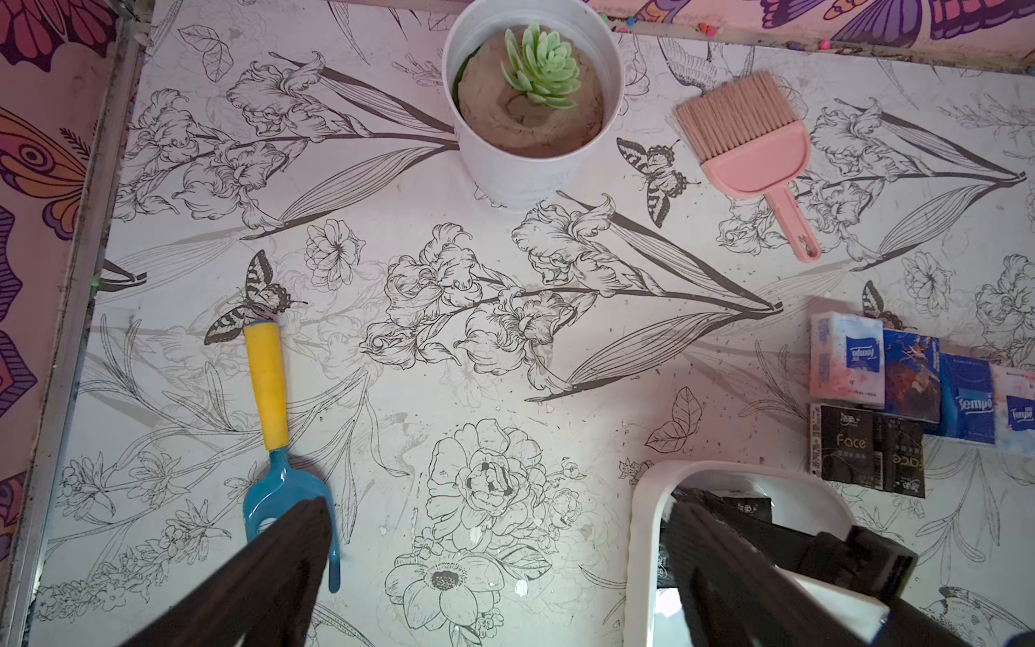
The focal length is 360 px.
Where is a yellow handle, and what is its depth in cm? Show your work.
Location: (268, 391)
Opposite edges: (259, 323), (280, 447)
Size in pixels = sqrt((280 - 259)^2 + (447 - 323)^2) = 126 px
True size ≈ 10.1 cm
Depth = focal length * true size / size in pixels = 360 * 10.1 / 126 = 28.9 cm
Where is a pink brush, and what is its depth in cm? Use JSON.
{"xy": [751, 151], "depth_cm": 38.2}
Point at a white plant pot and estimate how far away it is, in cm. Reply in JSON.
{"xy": [531, 100], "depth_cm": 26.2}
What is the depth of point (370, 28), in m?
0.38
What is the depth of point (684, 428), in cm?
34.2
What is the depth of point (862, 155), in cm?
39.6
